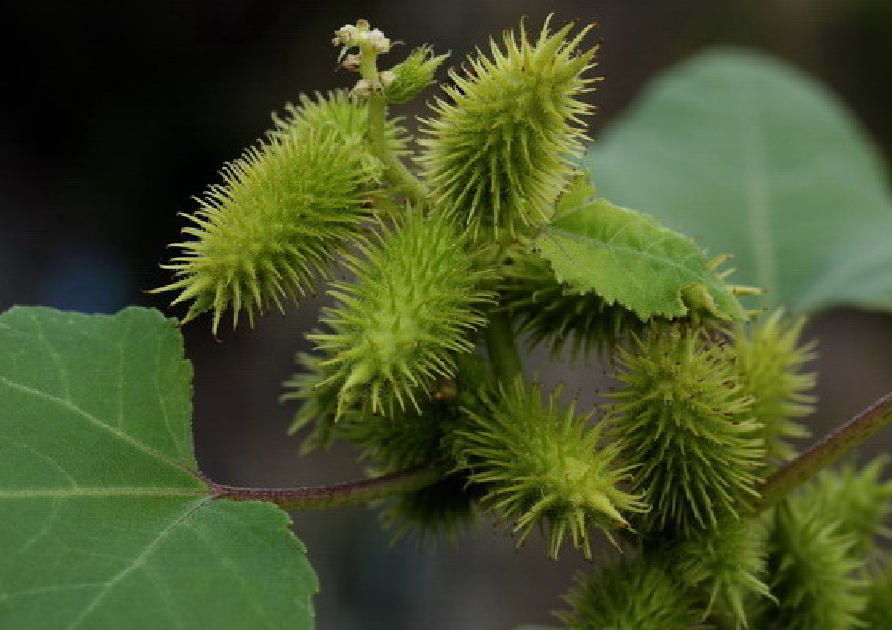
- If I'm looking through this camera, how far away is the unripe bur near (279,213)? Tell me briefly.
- Looks like 15.2 cm.
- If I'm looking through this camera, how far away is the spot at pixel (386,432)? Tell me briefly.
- Looks like 16.4 cm.
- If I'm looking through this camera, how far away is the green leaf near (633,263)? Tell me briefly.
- Looks like 15.3 cm.
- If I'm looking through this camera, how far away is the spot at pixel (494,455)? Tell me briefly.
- Looks like 15.5 cm.
